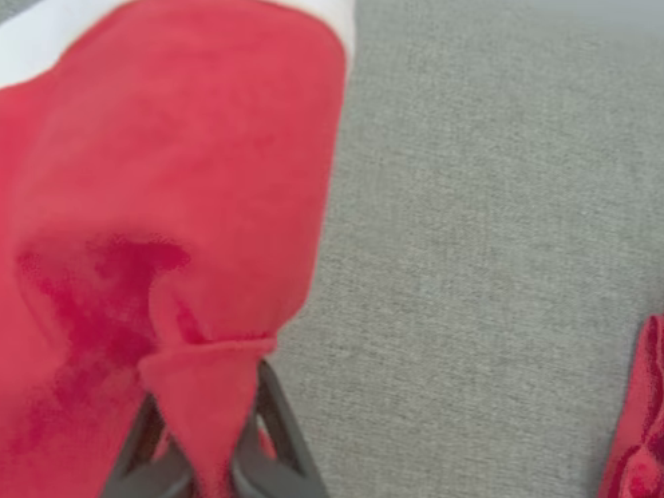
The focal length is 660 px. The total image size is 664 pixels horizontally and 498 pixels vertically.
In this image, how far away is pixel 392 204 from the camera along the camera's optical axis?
246 mm

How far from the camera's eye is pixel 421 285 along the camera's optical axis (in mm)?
233

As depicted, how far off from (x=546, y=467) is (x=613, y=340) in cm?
5.5

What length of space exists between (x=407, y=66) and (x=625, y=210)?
0.10 metres

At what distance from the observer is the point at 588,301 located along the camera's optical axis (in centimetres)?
24.9

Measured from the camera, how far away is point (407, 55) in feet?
0.94

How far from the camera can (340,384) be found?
209 millimetres

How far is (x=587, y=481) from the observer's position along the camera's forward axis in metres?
0.22

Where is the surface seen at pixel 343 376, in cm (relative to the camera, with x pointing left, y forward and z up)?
(-0.4, 21.1, -4.1)

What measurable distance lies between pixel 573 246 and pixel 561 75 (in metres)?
0.08

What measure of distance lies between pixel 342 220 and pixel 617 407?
0.372ft

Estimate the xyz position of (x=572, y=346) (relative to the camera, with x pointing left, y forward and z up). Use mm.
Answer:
(-82, 239, -34)

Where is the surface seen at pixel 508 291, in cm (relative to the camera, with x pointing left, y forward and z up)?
(-6.1, 24.1, -1.5)

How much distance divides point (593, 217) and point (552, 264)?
30 mm

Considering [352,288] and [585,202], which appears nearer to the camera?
[352,288]

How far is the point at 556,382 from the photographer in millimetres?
230

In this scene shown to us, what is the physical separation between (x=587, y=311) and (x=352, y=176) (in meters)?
0.10

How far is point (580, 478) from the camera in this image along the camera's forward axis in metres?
0.22

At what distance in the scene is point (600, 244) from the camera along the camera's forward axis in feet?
0.86
